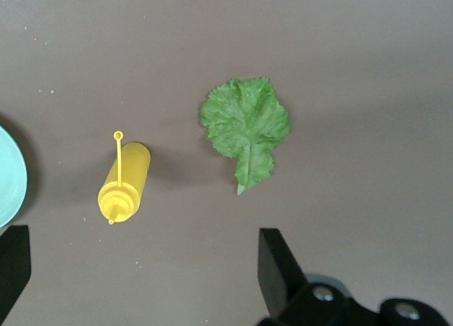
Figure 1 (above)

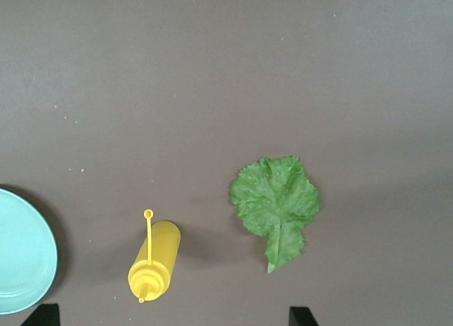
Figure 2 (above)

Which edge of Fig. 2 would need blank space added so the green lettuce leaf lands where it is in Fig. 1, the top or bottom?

bottom

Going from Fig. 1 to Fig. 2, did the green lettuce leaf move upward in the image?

no

